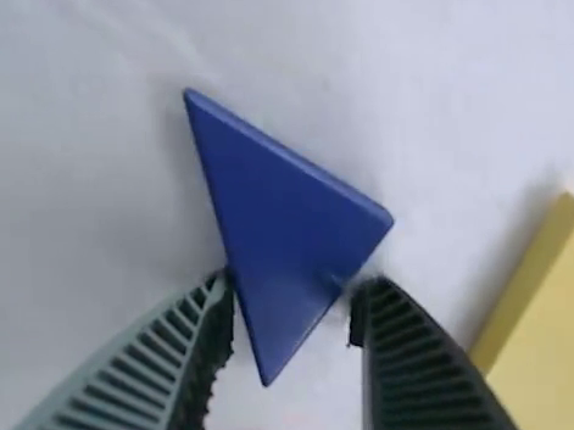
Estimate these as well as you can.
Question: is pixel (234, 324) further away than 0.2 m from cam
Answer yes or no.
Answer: No

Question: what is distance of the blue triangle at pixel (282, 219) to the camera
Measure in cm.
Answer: About 10.9 cm from the camera.

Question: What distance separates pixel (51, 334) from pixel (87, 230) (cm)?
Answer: Best guess: 2.7 cm.

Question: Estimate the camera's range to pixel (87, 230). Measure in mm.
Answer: Somewhere near 113 mm.

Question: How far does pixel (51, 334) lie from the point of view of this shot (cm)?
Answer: I'd say 12.2 cm.

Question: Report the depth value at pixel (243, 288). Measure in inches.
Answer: Approximately 4.5 in.

